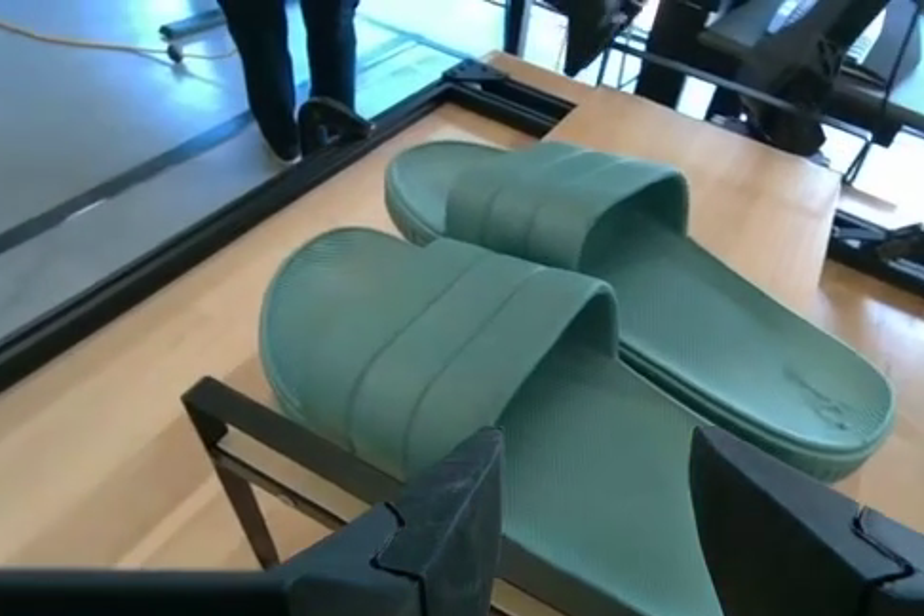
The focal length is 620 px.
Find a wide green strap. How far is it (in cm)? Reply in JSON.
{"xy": [540, 202], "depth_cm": 27.1}
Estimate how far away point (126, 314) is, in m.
0.443
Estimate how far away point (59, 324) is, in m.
0.408
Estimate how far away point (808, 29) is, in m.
0.552
